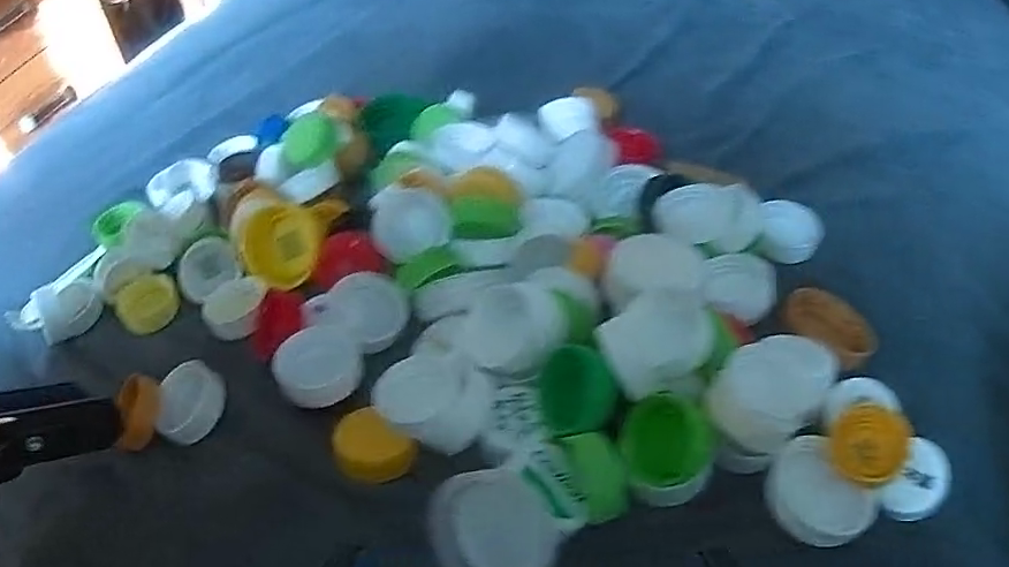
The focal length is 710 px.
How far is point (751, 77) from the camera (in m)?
0.411
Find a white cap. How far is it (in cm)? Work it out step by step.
Location: (316, 367)
Opposite edges: (281, 389), (356, 344)
Span in the image = √((356 − 281)² + (389 − 344)²) = 87 px
True span ≈ 3.3 cm
Distance from the camera = focal length × true span / span in the image = 710 × 3.3 / 87 = 26.9 cm
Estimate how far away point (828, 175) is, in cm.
34.6
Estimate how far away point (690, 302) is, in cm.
23.0
